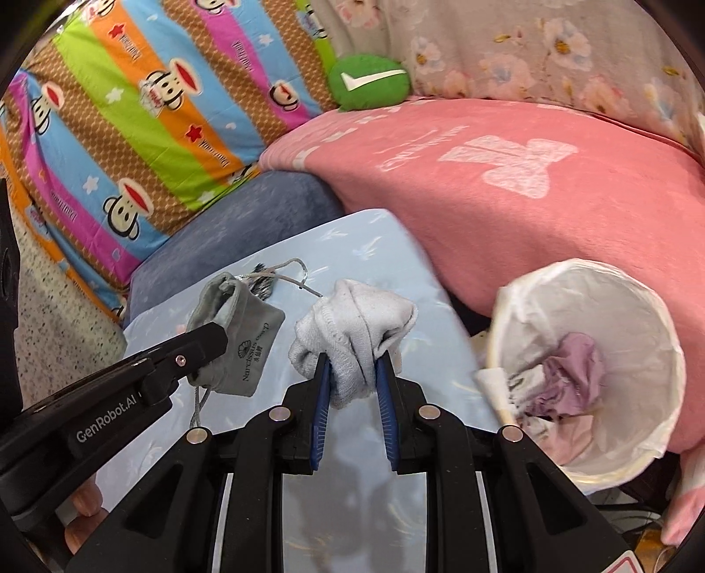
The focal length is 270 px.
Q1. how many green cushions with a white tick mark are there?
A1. just one

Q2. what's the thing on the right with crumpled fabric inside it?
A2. a bin with a white liner

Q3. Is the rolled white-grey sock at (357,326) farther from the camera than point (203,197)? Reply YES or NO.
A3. NO

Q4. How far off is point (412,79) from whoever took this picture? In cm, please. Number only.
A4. 89.1

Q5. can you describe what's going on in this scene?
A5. a black two-jawed gripper is holding a bundled piece of pale fabric over a light blue surface, with a small grey drawstring pouch close by. to the right there's a bin with a white liner and some crumpled cloth in it. behind are a pink cover and a colourful striped fabric with cartoon monkey faces.

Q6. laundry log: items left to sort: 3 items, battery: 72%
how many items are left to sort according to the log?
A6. 3 items

